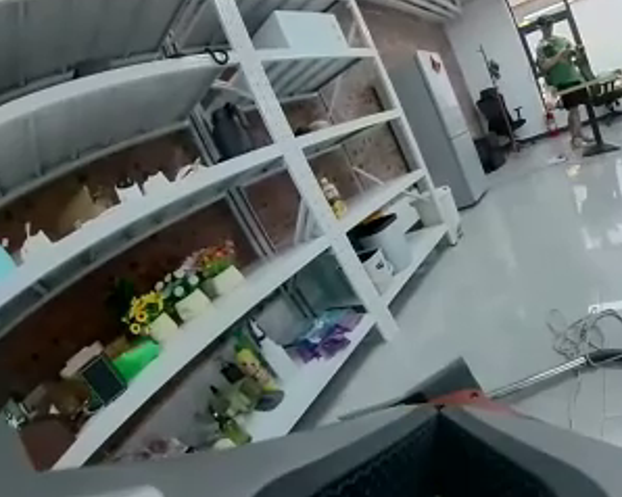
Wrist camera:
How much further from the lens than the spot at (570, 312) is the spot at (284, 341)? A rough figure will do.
0.9 m

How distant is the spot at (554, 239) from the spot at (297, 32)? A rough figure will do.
1.7 m

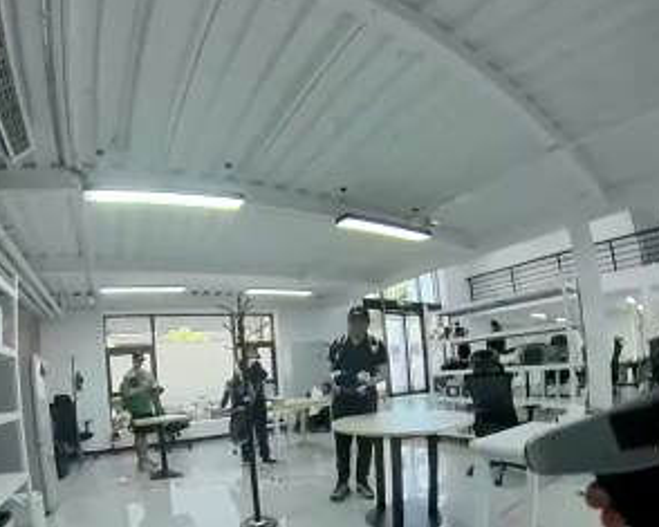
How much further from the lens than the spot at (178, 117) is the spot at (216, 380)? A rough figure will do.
2.9 m

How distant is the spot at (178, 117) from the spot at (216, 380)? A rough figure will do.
4.1 m

